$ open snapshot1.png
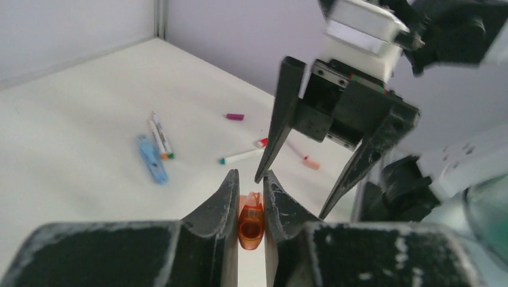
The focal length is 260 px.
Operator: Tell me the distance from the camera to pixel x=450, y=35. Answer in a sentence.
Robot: Pixel x=450, y=35 sits 228 mm from the camera.
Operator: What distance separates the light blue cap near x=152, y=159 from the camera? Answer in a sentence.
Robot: The camera sees the light blue cap near x=152, y=159 at a depth of 454 mm.
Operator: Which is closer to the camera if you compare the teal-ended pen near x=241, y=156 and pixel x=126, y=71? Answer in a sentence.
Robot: Of the teal-ended pen near x=241, y=156 and pixel x=126, y=71, the one in front from the camera's view is the teal-ended pen near x=241, y=156.
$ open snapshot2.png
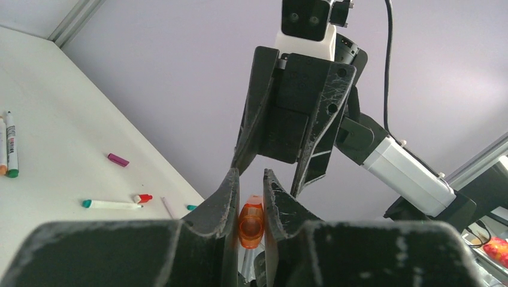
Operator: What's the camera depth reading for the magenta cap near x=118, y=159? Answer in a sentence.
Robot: The range from the camera to the magenta cap near x=118, y=159 is 516 mm.
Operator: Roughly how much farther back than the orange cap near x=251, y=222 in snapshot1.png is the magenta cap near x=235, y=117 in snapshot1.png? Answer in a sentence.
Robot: Along the depth axis, the magenta cap near x=235, y=117 in snapshot1.png lies beyond the orange cap near x=251, y=222 in snapshot1.png by 493 mm.
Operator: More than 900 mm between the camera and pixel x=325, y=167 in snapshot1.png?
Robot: No.
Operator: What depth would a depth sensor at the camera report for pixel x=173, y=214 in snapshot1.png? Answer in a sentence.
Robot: The distance from the camera to pixel x=173, y=214 in snapshot1.png is 400 mm.
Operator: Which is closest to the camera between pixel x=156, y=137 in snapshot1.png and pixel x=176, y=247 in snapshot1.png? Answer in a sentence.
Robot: Between pixel x=156, y=137 in snapshot1.png and pixel x=176, y=247 in snapshot1.png, the one more in the foreground is pixel x=176, y=247 in snapshot1.png.
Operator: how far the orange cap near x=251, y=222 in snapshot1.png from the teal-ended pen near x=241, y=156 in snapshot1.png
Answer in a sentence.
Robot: The direct distance between the orange cap near x=251, y=222 in snapshot1.png and the teal-ended pen near x=241, y=156 in snapshot1.png works out to 408 mm.
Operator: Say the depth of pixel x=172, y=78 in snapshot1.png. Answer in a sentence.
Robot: Pixel x=172, y=78 in snapshot1.png lies at roughly 662 mm from the camera.
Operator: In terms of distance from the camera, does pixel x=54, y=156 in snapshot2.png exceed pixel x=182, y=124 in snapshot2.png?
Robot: No.
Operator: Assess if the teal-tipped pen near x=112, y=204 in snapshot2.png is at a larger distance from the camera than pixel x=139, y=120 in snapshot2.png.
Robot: No.
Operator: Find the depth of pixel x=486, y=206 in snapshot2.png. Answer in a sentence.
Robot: In camera coordinates, pixel x=486, y=206 in snapshot2.png has a depth of 780 mm.
